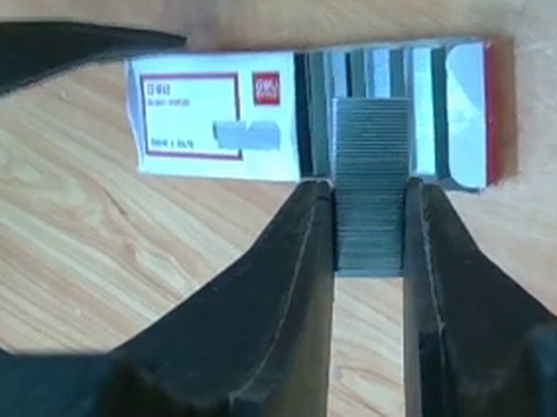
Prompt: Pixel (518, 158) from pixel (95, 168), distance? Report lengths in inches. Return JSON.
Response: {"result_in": 6.5}

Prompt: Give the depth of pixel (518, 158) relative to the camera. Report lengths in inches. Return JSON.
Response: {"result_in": 8.6}

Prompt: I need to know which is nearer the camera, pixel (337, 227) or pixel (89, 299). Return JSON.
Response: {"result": "pixel (337, 227)"}

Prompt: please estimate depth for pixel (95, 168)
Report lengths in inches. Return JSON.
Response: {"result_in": 12.5}

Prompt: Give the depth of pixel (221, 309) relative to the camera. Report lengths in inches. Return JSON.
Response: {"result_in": 3.6}

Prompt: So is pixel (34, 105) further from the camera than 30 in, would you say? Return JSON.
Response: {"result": false}

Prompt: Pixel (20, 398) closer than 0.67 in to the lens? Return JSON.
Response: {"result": false}

